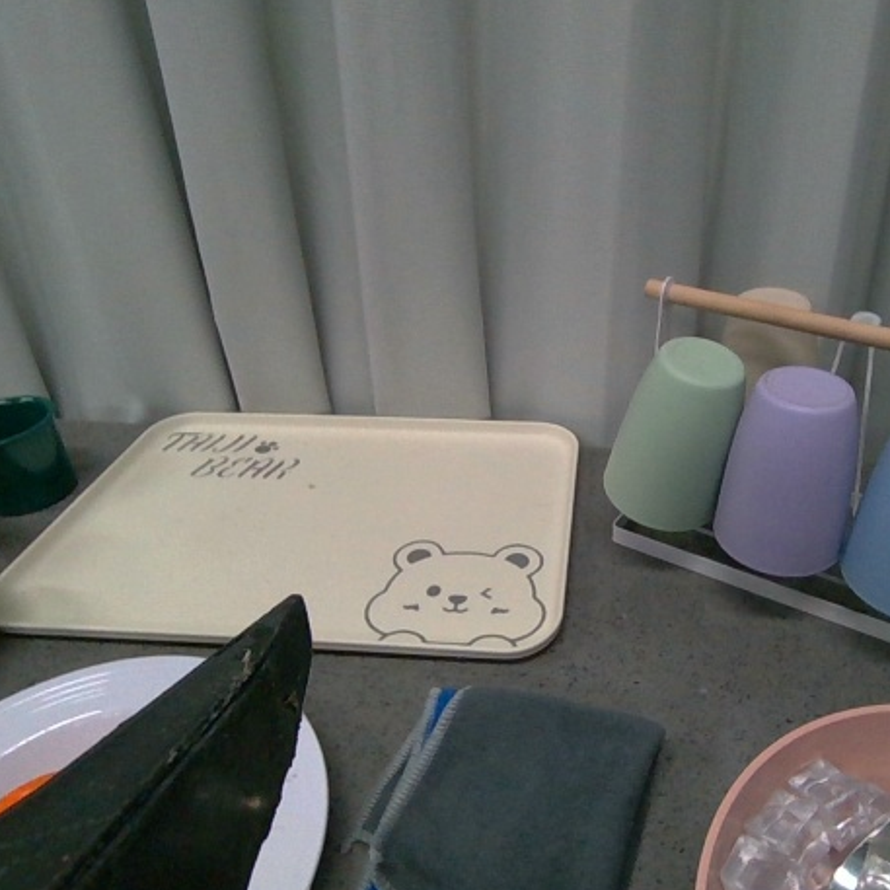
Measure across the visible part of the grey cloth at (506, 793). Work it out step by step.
Real size ~ 13.1 cm
Opposite edges: (374, 793), (643, 793)
Size in the image = 643 - 374 = 269 px
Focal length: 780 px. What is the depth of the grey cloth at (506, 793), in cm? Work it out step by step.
Distance = focal length * real size / size in the image = 780 * 13.1 / 269 = 38.0 cm
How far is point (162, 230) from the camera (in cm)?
61.3
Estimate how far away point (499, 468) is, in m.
0.649
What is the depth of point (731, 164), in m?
0.590
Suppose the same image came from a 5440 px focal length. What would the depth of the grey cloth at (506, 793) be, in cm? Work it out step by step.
Distance = focal length * real size / size in the image = 5440 * 13.1 / 269 = 264.9 cm
